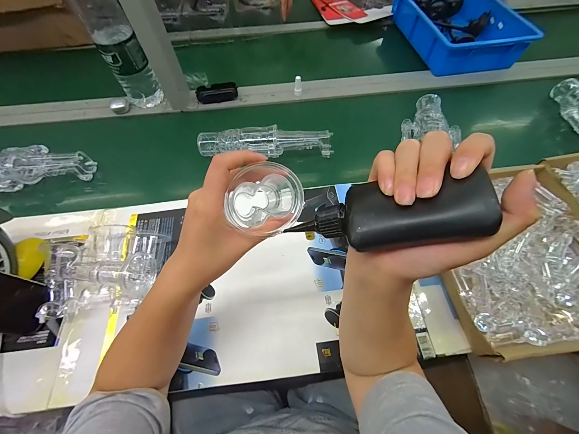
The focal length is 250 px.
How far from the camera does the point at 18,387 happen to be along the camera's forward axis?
1.203 ft

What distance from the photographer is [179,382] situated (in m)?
0.36

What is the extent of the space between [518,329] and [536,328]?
0.86 inches

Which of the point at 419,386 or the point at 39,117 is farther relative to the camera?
the point at 39,117

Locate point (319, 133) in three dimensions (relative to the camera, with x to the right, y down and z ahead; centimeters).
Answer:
(6.7, -19.2, 56.5)

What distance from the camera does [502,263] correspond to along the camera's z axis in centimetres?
40.4

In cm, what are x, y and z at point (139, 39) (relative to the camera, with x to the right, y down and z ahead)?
(-31.9, -37.8, 52.3)

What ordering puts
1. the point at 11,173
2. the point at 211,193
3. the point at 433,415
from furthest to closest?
the point at 11,173
the point at 433,415
the point at 211,193

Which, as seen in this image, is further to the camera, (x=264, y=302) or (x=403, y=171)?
(x=264, y=302)

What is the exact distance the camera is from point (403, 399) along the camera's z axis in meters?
0.25

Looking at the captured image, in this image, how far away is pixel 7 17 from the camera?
729mm

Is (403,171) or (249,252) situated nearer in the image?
(403,171)

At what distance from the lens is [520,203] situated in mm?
146

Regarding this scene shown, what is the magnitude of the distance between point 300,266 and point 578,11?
1.50 meters

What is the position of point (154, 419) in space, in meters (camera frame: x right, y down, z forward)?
(-0.156, 0.233, 0.282)

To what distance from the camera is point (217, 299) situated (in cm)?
42.2

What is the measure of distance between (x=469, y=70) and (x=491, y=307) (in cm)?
71.1

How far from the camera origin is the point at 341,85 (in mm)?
711

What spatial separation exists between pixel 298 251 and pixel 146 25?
556mm

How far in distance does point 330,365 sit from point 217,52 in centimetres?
101.8

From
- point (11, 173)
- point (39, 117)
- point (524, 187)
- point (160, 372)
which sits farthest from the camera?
point (39, 117)

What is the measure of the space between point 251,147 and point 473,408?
646 mm

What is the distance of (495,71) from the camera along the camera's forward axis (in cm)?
75.0
